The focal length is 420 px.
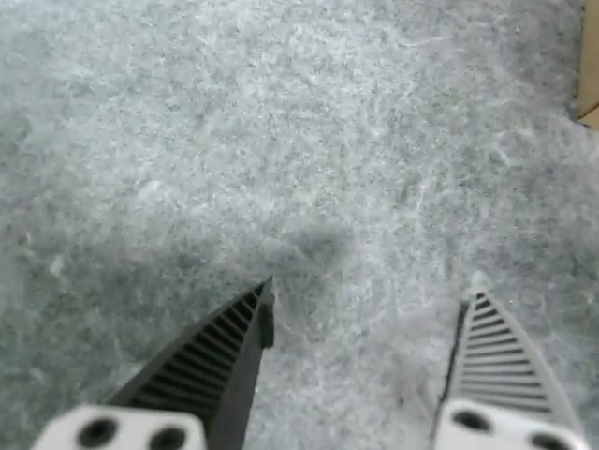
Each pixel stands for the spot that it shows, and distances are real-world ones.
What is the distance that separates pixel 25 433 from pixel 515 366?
145 mm

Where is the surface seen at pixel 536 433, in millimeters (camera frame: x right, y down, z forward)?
(39, 34, 69)

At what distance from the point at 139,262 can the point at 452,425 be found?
0.397 ft

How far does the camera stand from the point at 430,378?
0.507ft

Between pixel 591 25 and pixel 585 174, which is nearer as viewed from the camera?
pixel 585 174

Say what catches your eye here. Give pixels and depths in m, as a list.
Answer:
- box [590, 84]: 0.200 m

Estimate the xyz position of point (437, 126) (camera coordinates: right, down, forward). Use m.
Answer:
(0.062, -0.044, 0.190)

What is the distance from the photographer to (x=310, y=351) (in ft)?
0.502

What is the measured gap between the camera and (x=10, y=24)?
0.598 ft

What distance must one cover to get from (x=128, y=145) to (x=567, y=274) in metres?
0.186

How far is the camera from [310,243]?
16.6 cm

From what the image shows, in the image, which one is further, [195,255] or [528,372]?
[195,255]

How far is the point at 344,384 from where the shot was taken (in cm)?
15.0

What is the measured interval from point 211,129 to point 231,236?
0.156 feet

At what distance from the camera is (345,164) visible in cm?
17.9

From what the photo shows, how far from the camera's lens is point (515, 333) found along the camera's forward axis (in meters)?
0.097

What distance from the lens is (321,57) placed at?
196mm

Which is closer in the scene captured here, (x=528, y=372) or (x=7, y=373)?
(x=528, y=372)
